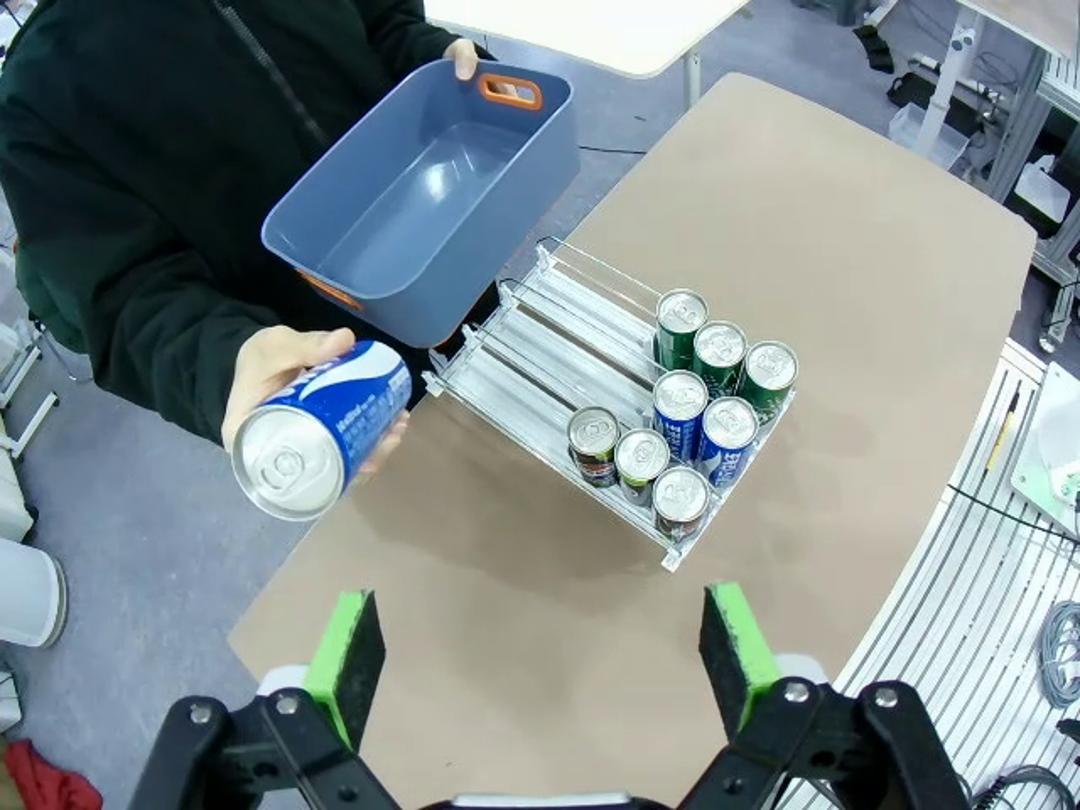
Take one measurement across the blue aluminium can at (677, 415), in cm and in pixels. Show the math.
Real size ≈ 4.4 cm
Edges: (653, 415), (701, 415)
Size in the image = 701 − 653 = 48 px
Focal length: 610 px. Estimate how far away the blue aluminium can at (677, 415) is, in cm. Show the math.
Depth = focal length × real size / size in the image = 610 × 4.4 / 48 = 55.9 cm
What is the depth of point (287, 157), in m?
0.575
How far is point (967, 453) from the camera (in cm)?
73.2
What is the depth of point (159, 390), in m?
0.438
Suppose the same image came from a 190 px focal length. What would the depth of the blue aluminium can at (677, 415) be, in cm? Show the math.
Depth = focal length × real size / size in the image = 190 × 4.4 / 48 = 17.4 cm
